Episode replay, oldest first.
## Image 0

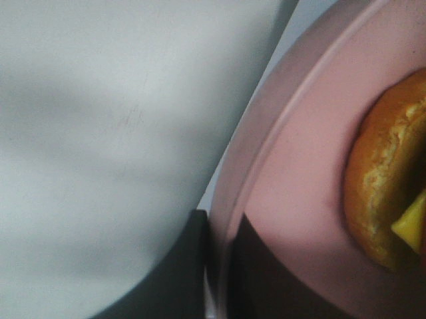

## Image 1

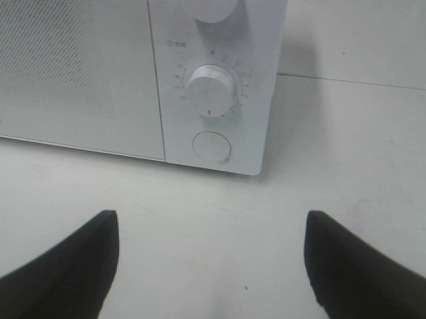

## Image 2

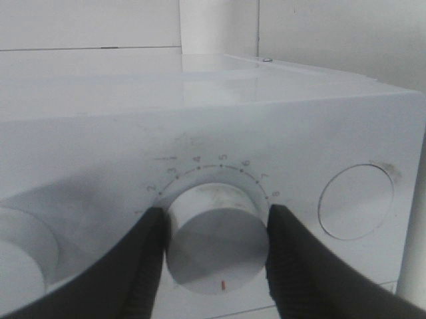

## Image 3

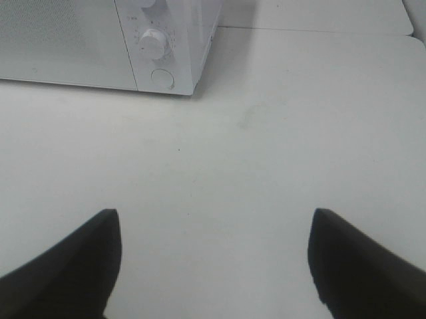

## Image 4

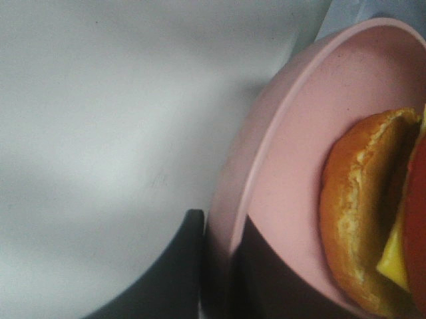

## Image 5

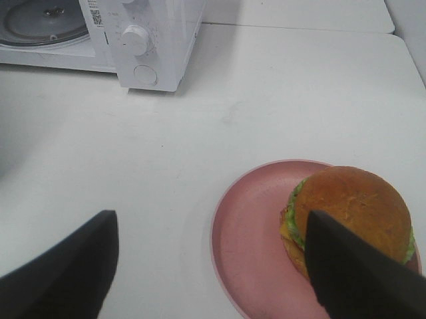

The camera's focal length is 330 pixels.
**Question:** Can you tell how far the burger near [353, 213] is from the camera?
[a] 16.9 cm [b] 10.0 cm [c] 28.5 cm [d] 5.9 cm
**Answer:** c

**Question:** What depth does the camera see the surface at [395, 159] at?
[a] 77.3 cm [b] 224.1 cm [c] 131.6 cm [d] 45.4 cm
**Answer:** d

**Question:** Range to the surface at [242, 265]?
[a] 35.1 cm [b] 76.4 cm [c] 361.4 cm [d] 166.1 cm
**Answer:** a

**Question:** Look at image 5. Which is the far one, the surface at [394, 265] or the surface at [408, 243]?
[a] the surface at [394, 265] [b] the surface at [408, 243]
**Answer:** b

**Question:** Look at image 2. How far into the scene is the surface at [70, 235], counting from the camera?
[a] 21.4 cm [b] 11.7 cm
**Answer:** b

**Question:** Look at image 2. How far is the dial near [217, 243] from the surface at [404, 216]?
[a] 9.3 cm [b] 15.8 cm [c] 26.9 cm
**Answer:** a

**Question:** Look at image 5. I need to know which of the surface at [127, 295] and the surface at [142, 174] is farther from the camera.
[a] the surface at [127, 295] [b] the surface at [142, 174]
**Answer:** b

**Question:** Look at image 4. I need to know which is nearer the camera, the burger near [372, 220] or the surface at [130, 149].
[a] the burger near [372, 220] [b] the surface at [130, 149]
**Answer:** a

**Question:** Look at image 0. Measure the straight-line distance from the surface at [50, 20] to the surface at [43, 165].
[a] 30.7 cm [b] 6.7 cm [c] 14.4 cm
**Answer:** b

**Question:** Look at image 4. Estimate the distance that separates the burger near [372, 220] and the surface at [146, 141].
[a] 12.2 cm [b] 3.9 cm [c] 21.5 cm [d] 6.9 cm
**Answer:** a

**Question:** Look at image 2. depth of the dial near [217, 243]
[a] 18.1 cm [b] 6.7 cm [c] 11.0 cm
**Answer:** c

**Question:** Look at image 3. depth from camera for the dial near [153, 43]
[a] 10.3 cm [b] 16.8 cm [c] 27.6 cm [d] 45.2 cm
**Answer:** d

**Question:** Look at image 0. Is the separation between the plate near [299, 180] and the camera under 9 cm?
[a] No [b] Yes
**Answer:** a

